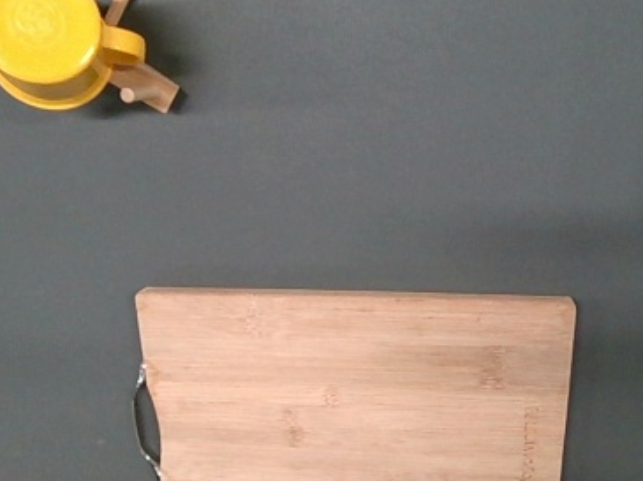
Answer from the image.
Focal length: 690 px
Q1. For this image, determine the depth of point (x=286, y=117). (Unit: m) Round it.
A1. ~0.49 m

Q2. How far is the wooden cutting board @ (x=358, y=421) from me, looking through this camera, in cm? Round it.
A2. ~53 cm

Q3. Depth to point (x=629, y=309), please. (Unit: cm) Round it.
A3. ~48 cm

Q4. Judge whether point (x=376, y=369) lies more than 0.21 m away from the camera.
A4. yes

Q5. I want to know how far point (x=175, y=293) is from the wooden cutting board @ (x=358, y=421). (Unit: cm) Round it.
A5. ~17 cm

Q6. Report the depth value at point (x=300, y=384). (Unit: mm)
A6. ~528 mm

